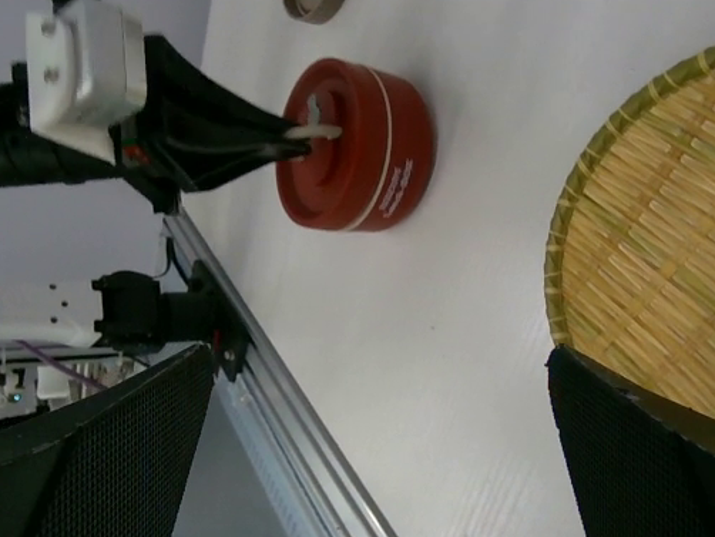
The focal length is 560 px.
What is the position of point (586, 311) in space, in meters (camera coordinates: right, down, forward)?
(0.108, 0.020, 0.256)

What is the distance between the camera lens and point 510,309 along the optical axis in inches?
12.41

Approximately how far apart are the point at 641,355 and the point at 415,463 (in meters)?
0.199

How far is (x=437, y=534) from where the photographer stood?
1.198 ft

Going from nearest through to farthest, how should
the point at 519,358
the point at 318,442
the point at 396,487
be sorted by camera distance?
1. the point at 519,358
2. the point at 396,487
3. the point at 318,442

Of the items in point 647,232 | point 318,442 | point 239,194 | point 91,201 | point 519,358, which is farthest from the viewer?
point 91,201

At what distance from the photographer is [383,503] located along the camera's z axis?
1.371 feet

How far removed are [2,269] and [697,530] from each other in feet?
3.231

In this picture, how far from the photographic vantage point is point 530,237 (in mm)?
304

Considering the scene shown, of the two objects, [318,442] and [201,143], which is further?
[318,442]

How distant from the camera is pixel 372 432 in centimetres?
43.2

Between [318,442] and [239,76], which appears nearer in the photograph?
[318,442]

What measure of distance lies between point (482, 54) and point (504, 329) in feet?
0.548

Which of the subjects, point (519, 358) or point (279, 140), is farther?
point (279, 140)

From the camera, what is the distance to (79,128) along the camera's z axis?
25.3 cm

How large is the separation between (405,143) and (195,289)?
47.2 centimetres

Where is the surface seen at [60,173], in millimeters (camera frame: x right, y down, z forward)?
(-161, -52, 312)

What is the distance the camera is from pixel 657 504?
87 millimetres

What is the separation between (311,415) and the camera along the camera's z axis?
20.28 inches

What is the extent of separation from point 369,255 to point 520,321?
0.521 feet

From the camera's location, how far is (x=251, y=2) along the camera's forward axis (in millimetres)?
649

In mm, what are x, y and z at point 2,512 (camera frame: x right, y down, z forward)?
(-44, 30, 70)

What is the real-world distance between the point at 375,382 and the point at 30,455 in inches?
14.18
